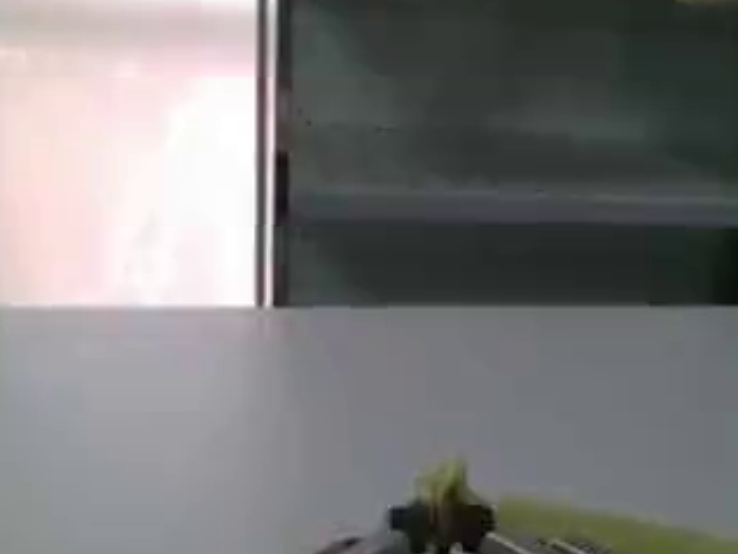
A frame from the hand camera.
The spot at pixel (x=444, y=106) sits 5 ft from the camera.
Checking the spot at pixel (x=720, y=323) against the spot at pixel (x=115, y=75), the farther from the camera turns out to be the spot at pixel (x=115, y=75).
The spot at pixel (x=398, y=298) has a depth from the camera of 5 ft.
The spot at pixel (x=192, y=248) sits 5 ft from the camera.
